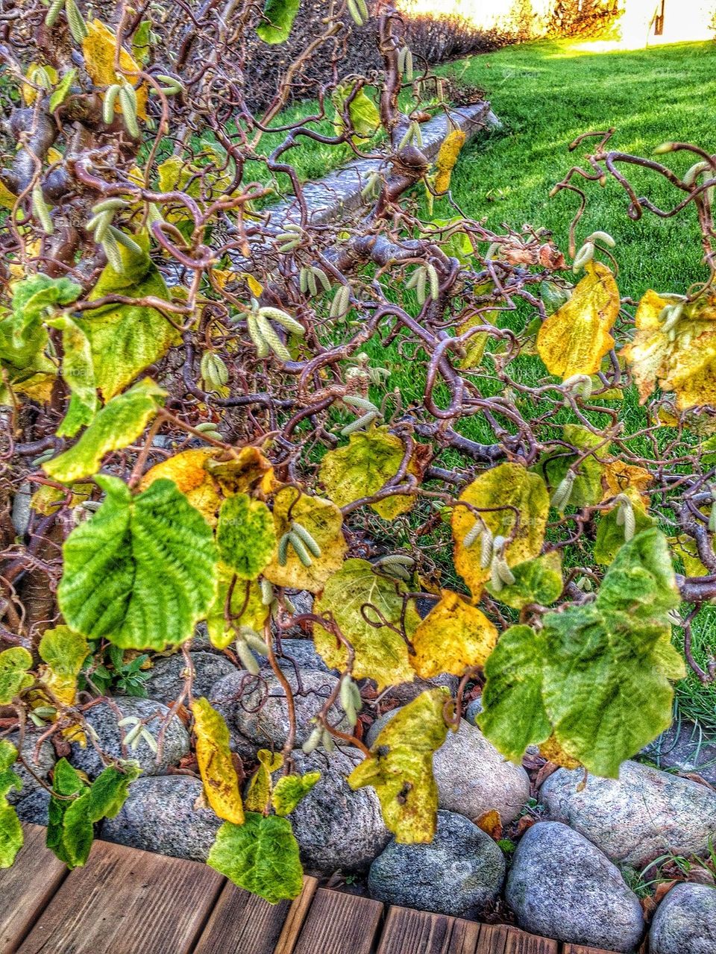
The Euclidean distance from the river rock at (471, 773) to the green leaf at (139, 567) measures 70.3 centimeters.
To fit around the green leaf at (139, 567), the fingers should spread 9.2 centimeters.
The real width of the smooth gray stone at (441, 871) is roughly 13.6 centimeters.
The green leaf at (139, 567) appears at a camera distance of 72.9 centimeters.
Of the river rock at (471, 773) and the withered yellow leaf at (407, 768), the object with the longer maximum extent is the river rock.
